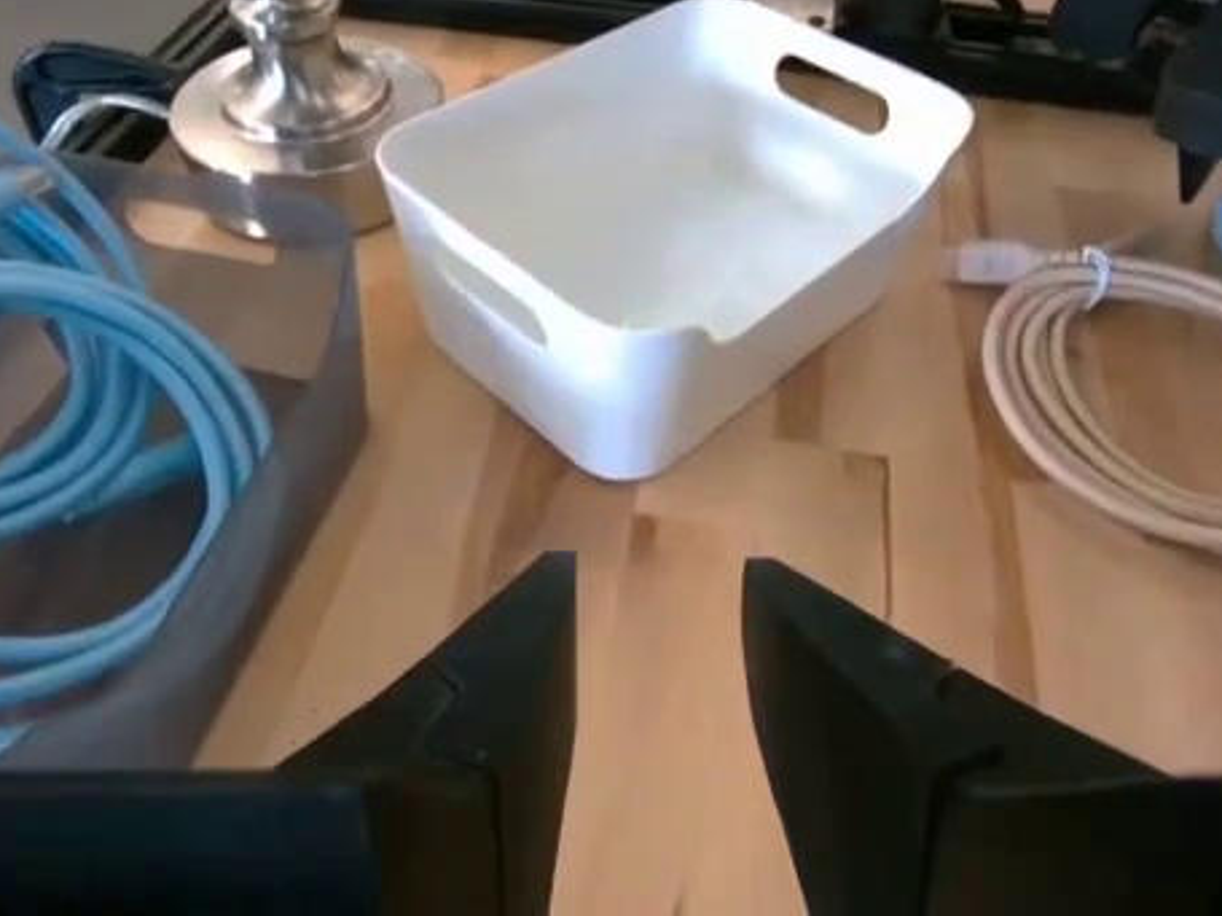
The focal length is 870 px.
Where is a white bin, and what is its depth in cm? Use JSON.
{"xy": [656, 221], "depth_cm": 39.2}
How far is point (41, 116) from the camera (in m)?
0.435
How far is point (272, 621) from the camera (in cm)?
27.2
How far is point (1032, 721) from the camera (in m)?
0.065
